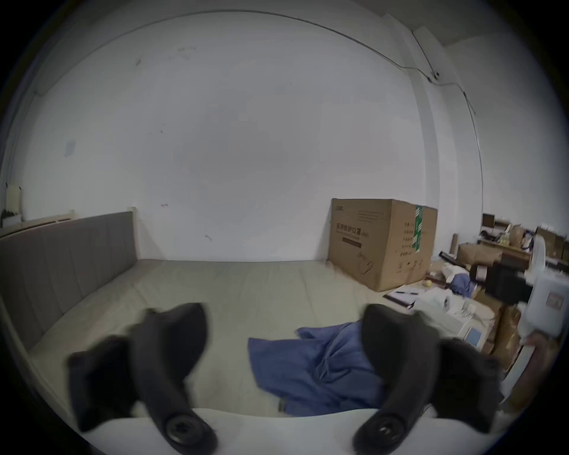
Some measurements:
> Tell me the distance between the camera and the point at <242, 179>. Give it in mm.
Somewhere near 1100 mm.
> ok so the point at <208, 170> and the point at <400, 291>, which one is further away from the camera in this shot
The point at <208, 170> is the more distant one.
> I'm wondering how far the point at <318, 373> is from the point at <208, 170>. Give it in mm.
Around 1206 mm, point to point.
